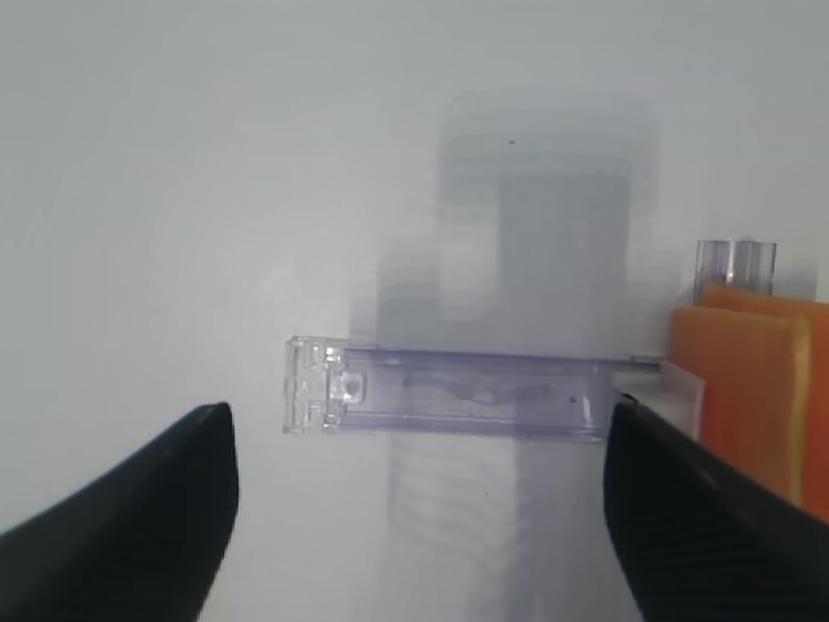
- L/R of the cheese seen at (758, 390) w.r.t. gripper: Right
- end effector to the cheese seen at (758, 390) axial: 0.06m
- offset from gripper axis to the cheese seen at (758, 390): 0.10m right; 0.03m down
